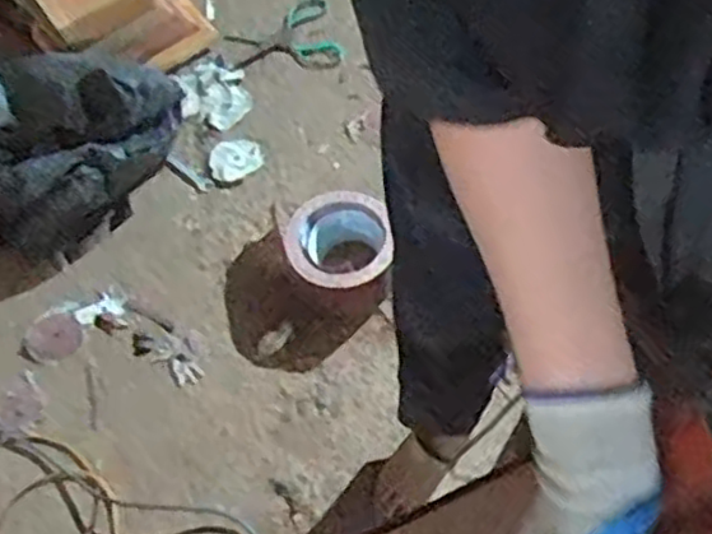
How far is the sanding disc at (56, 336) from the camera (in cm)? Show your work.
Opposite edges: (22, 340), (84, 339)
True size ≈ 9.7 cm
Size in the image = √((84 − 22)² + (340 − 339)²) = 62 px
Focal length ≈ 830 px
Depth = focal length × true size ÷ size in the image = 830 × 9.7 ÷ 62 = 129.9 cm
